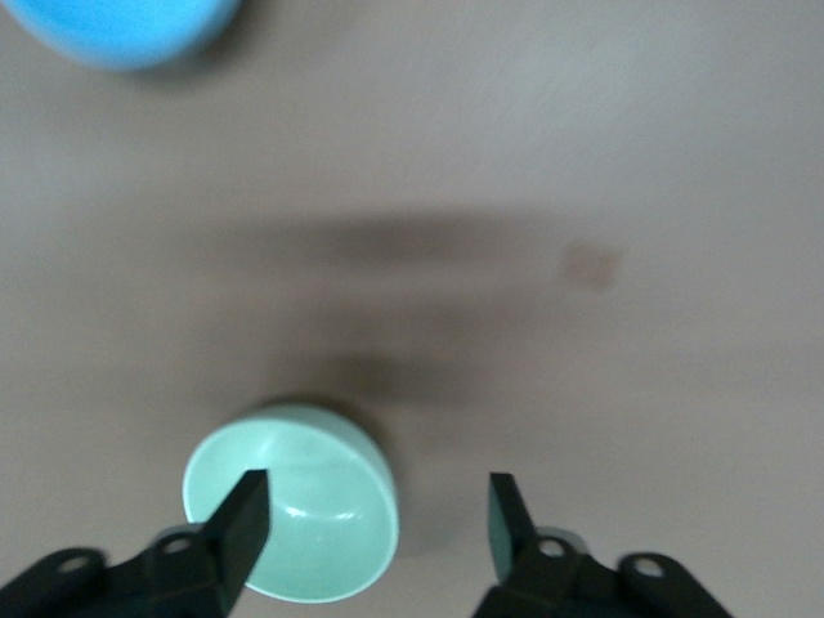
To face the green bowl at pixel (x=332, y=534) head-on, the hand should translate 42 mm to the left and 105 mm down.
